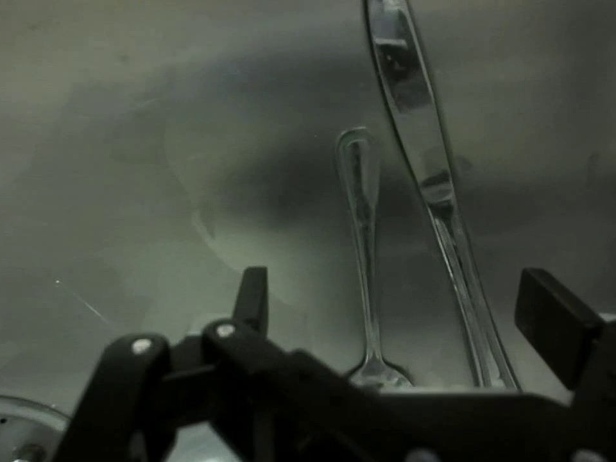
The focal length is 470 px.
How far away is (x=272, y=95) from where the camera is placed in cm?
18.2

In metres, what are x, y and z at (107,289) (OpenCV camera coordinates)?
(-0.087, 0.025, 0.203)

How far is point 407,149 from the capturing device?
0.193 m

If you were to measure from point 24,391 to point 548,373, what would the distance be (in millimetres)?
248

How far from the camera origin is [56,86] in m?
0.175

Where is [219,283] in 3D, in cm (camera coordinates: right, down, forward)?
(-3.9, 2.3, 20.6)

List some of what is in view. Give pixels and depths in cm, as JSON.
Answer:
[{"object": "spoon", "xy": [364, 238], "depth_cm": 20.3}, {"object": "knife", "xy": [427, 148], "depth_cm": 19.2}]

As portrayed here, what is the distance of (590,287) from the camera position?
8.55 inches

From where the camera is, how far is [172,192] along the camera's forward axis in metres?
0.191

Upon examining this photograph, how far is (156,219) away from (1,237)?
0.063 m

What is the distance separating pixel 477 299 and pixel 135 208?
0.509ft

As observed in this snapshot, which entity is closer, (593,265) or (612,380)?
(612,380)

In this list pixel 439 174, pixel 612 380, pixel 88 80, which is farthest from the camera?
pixel 439 174

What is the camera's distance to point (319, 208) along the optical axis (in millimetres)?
199

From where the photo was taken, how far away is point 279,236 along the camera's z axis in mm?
201

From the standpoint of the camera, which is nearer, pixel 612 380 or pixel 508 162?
pixel 612 380

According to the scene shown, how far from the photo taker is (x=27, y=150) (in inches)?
7.14
